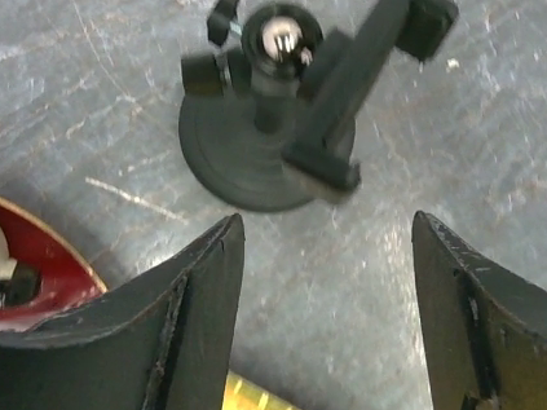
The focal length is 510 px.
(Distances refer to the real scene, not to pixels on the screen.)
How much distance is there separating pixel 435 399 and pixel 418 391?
23.2 centimetres

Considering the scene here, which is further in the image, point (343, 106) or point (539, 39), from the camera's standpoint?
point (539, 39)

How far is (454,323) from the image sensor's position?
0.098 metres

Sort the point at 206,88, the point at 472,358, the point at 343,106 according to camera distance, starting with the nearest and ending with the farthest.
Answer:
the point at 472,358
the point at 343,106
the point at 206,88

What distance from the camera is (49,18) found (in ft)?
1.103

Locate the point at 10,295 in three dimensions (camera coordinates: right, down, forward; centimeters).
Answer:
(-12.5, 4.3, 26.2)

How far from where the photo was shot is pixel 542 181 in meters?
0.337

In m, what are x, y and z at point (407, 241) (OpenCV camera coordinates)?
(0.090, 0.024, 0.335)

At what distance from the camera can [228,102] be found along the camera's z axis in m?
0.317

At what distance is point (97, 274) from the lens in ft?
1.090

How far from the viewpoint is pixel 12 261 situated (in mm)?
313

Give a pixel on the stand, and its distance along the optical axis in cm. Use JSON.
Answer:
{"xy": [269, 144], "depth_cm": 31.7}

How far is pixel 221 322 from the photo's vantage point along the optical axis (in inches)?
4.90

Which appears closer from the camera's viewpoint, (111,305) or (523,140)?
(111,305)

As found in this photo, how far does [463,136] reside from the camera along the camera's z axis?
0.337 metres

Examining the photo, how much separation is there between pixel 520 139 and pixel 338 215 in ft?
0.464

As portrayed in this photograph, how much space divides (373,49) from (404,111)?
0.638ft

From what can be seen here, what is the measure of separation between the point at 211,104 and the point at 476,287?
254mm
